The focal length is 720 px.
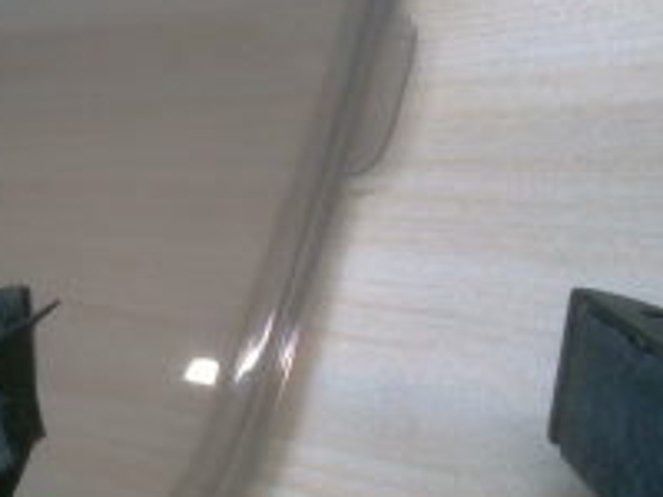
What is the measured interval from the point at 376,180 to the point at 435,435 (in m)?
0.060

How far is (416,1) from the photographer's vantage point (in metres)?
0.189

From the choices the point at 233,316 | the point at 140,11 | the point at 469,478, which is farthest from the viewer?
the point at 140,11

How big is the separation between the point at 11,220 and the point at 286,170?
88mm

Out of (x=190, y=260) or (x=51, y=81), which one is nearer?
(x=190, y=260)

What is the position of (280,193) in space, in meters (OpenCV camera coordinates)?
(-0.013, -0.013, 0.174)

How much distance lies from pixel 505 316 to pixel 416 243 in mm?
25

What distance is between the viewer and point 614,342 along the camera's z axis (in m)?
0.090

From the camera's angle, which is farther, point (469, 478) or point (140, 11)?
point (140, 11)

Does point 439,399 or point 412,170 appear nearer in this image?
point 439,399

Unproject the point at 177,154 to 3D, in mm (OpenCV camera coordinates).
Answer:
(-42, -25, 192)

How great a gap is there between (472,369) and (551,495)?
0.026m

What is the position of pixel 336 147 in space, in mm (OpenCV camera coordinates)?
(1, -24, 175)

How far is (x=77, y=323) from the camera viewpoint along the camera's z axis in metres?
0.176

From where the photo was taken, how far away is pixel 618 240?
14.3 cm

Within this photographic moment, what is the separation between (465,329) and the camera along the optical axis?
14.4 centimetres

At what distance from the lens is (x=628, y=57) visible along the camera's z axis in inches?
6.33

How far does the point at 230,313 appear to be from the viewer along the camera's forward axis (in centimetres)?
16.3

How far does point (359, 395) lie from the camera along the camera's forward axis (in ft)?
0.473

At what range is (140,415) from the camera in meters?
0.158

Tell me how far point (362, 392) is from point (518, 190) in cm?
5.2

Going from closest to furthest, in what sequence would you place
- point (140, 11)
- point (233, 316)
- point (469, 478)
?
point (469, 478), point (233, 316), point (140, 11)

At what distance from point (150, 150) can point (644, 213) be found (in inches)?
4.79
